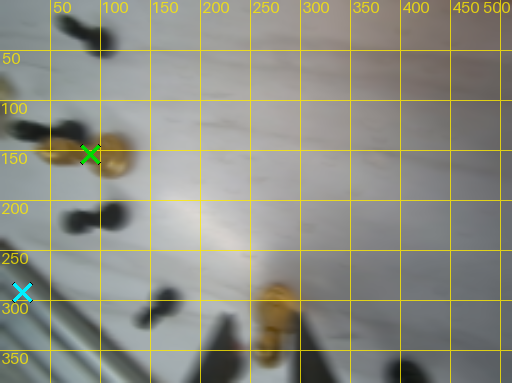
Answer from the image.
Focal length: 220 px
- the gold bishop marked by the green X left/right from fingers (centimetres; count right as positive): -9.5
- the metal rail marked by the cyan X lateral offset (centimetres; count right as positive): -18.5
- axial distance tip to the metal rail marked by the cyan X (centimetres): 5.8
